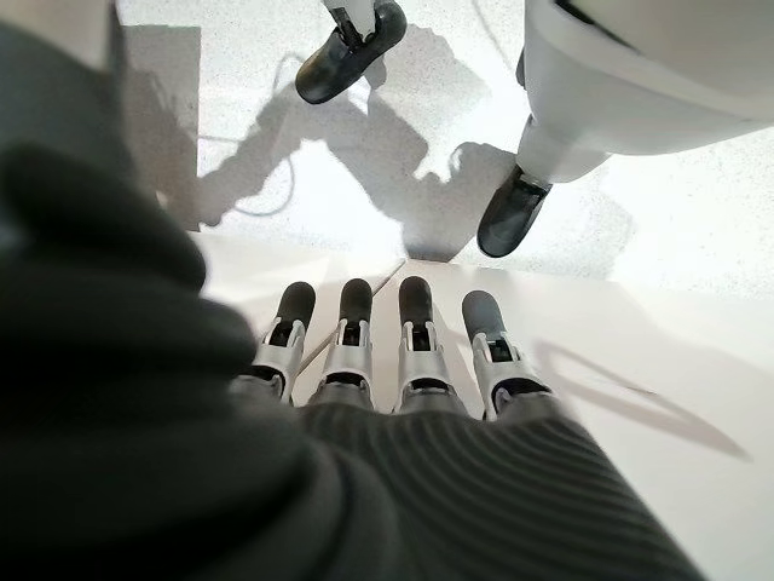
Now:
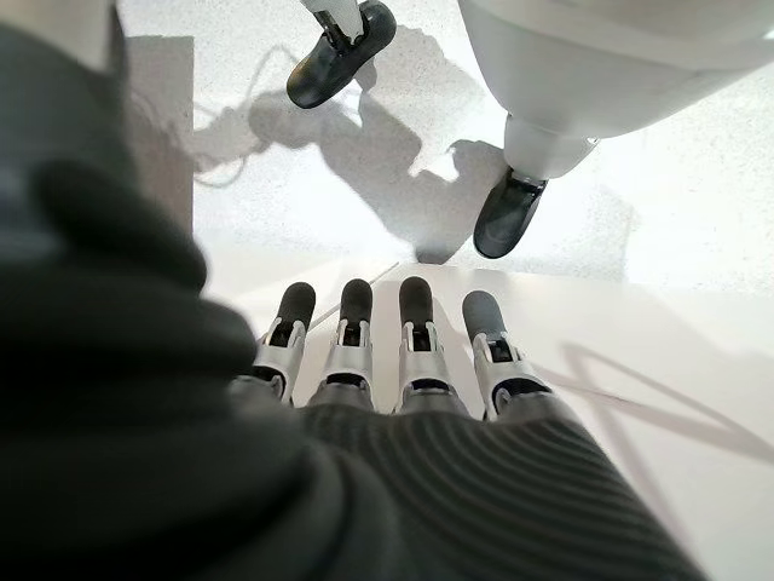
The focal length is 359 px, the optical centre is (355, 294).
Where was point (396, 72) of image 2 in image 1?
[405, 70]
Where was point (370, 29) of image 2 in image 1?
[382, 27]
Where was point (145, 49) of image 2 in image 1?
[151, 37]
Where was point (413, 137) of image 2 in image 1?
[420, 136]
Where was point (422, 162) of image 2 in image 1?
[429, 161]
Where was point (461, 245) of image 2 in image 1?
[465, 244]
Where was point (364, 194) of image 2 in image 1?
[370, 191]
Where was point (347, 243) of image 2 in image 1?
[352, 240]
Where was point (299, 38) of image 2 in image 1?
[308, 32]
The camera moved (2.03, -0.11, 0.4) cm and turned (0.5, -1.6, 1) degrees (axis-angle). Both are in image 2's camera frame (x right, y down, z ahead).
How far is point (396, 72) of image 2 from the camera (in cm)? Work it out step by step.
In image 1: (405, 70)
Lens distortion: small
Corrected for the turn = (405, 70) rotated by (-0.5, 1.6, -1) degrees = (411, 72)
Parallax in x = 411 − 396 = 15 px
Pixels from centre = 411 − 355 = 56 px
Depth = (focal length × move right − pixels from centre × move ahead) / parallax = (359 × 2.03 − 56 × 0.4) / 15 = (728.77 − 22.4) / 15 = 706.37 / 15 = 47.1 cm
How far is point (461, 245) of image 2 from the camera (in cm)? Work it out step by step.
In image 1: (465, 244)
Lens distortion: small
Corrected for the turn = (465, 244) rotated by (-0.5, 1.6, -1) degrees = (475, 245)
Parallax in x = 475 − 461 = 14 px
Pixels from centre = 475 − 355 = 120 px
Depth = (focal length × move right − pixels from centre × move ahead) / parallax = (359 × 2.03 − 120 × 0.4) / 14 = (728.77 − 48) / 14 = 680.77 / 14 = 48.6 cm
